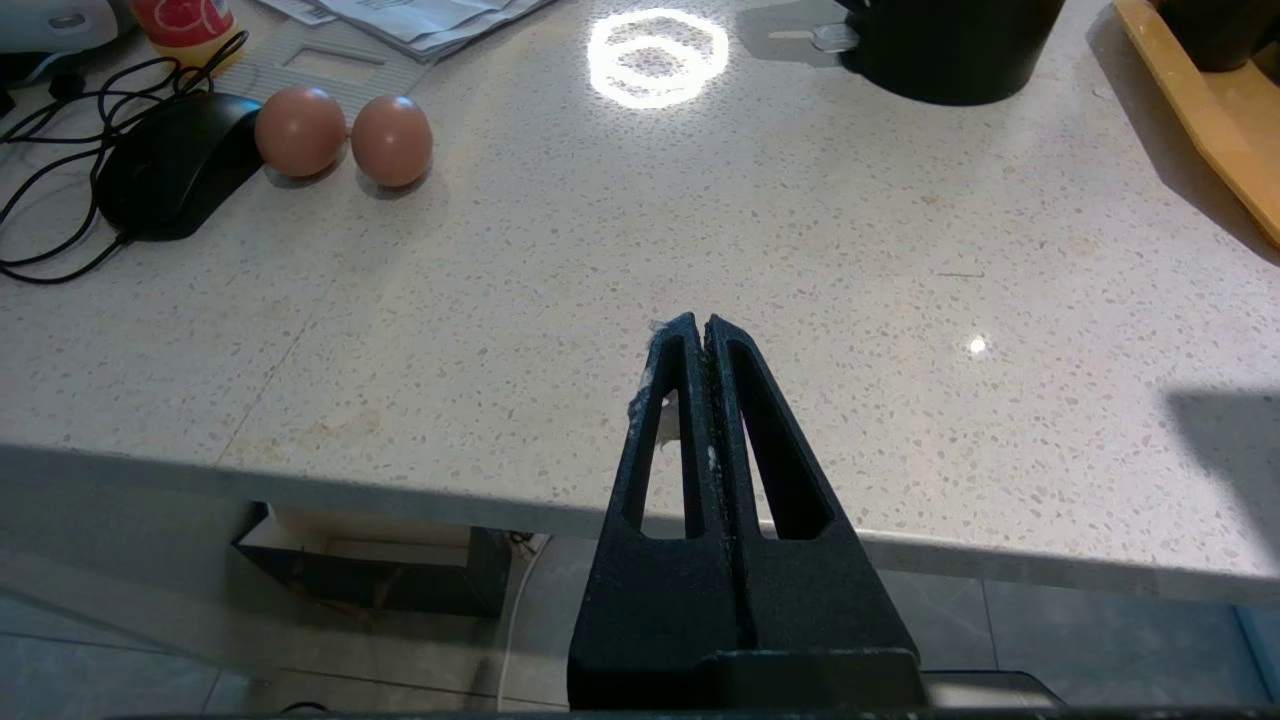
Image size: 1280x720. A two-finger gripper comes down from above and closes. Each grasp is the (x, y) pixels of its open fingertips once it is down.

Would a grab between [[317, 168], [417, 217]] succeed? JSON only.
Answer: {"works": false, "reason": "slips"}

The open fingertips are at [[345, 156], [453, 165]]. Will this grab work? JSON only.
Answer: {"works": true}

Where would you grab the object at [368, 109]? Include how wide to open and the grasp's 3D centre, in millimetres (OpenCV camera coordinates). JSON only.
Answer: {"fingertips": [[339, 175], [458, 146]], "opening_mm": 71, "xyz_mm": [-144, -123, 385]}

